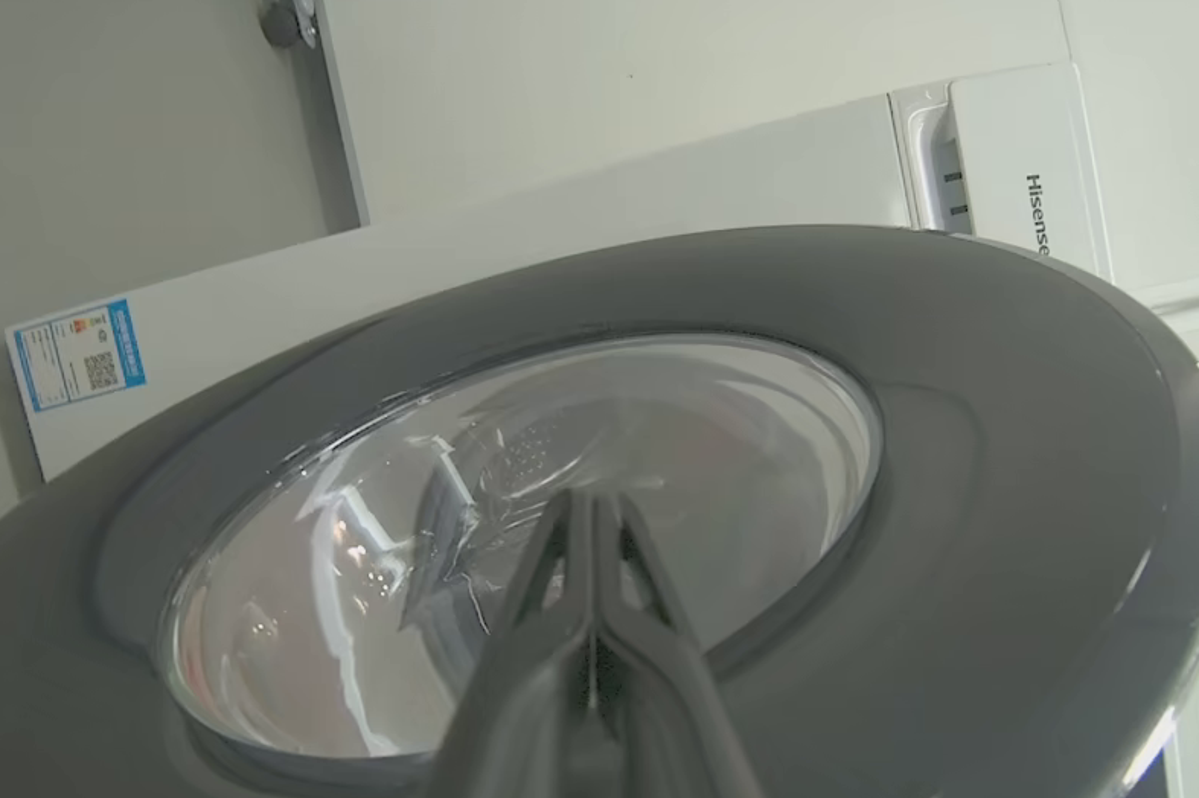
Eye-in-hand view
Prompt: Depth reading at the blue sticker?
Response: 21.7 in

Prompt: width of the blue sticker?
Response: 3.5 in

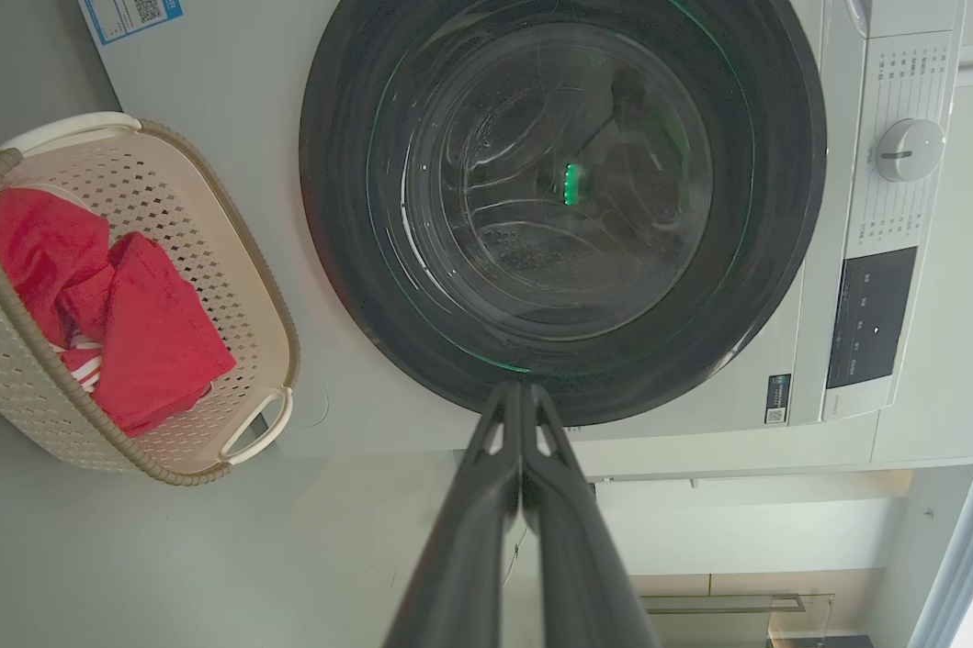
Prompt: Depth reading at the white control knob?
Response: 16.0 in

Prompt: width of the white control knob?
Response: 2.5 in

